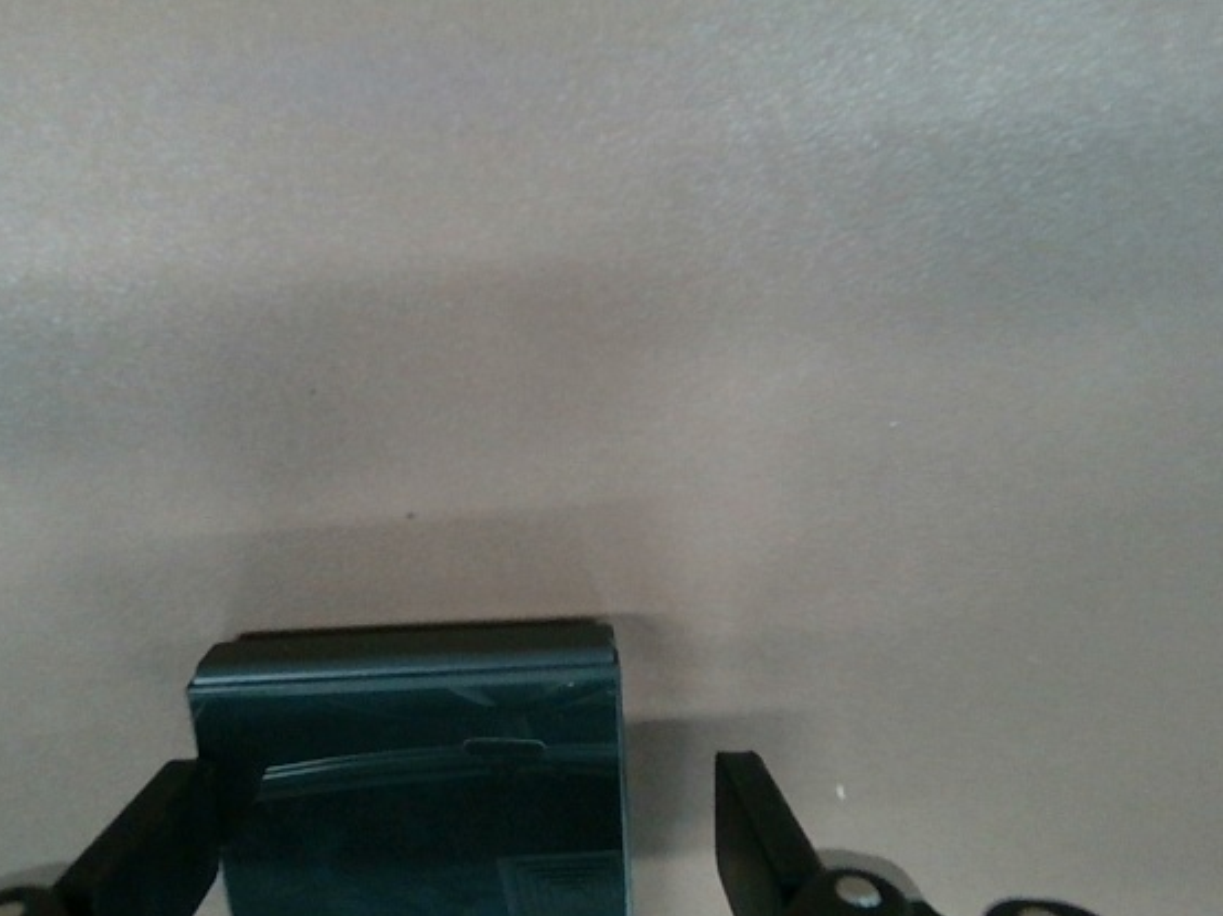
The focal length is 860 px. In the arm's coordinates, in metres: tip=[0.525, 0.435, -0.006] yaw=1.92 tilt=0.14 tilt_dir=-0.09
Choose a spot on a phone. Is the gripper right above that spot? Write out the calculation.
Phone: at (418, 813)
Going straight down, the gripper lands at: (465, 771)
Gap right in the picture ≈ -0.005 m
Gap up in the picture ≈ 0.008 m (as if seen from straight overhead; perspective puts the point's pixel below the landing spot)
Picture right, in the arm's axes = (cos(yaw), sin(yaw)) = (cos(1.92), sin(1.92)) = (-0.342, 0.940)
Picture up, in the arm's axes = (-sin(yaw), cos(yaw)) = (-0.940, -0.342)
Move = gap right × picture right + gap up × picture up = -0.005 × (-0.342, 0.940) + 0.008 × (-0.940, -0.342) = (-0.006, -0.007) m
Goal = tip + move = (0.525, 0.435) + (-0.006, -0.007) = (0.519, 0.428) m
Length of the move = √((-0.006)² + (-0.007)²) = 0.009 m
Lined up (within 0.02 m)? 0.009 < 0.02, so yes
